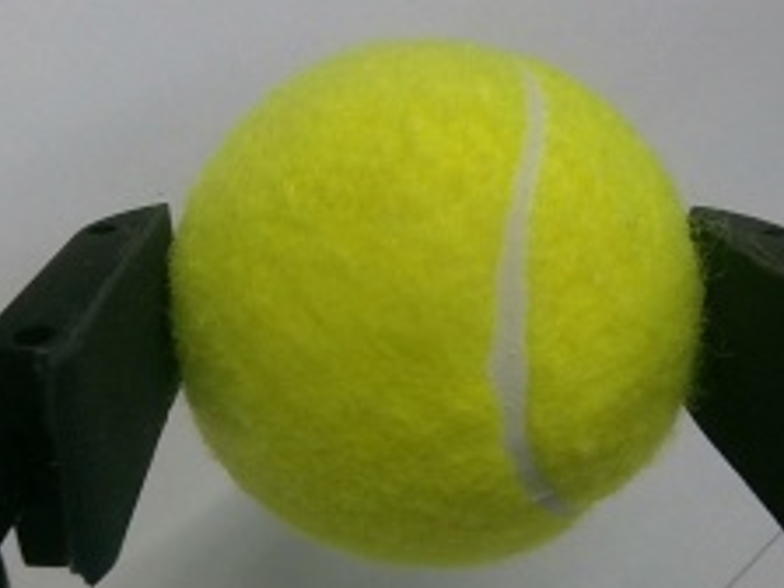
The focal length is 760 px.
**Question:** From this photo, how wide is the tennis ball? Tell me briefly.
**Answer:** The tennis ball: about 68 millimetres.

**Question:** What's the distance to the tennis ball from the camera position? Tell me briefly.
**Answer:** Roughly 85 millimetres from the viewpoint.

